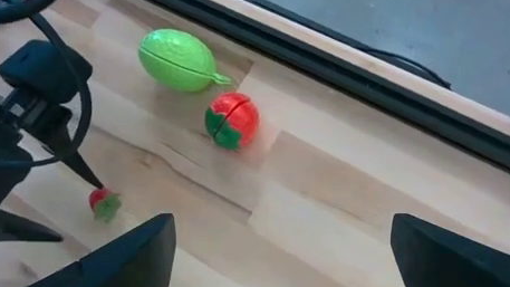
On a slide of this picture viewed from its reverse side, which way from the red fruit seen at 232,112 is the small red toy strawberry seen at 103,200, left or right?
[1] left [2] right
2
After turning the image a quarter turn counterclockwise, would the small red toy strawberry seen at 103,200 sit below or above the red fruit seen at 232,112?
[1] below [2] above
1
